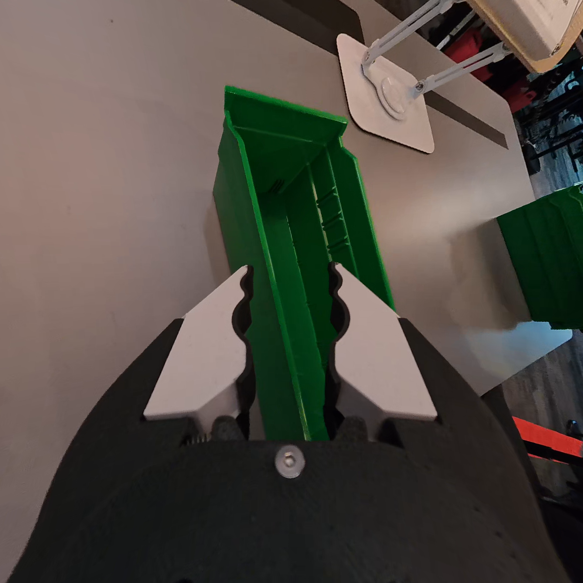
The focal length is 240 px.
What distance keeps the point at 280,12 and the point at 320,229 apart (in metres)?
0.338

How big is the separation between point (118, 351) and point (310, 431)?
190 mm

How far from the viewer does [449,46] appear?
2.158 meters

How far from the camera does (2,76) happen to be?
0.179 metres

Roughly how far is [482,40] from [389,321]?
3259 millimetres

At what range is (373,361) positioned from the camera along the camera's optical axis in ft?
0.246

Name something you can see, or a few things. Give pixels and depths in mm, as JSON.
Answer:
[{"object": "beige table", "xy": [94, 158], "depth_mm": 200}, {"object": "green bin", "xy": [284, 164], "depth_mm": 233}]

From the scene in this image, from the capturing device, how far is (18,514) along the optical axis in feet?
0.486

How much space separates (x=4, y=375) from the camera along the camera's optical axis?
6.09 inches

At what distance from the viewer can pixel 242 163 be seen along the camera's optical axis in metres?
0.149

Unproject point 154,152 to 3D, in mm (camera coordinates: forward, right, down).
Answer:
(223, -125, -127)

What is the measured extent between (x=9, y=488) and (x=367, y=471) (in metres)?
0.227

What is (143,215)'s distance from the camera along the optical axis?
0.689 feet

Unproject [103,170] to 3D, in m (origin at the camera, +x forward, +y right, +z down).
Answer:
(0.201, -0.154, -0.099)

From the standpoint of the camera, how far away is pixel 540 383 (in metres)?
2.188

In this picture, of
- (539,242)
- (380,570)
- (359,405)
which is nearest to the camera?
(380,570)

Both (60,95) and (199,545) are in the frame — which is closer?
(199,545)

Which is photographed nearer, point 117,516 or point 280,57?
point 117,516
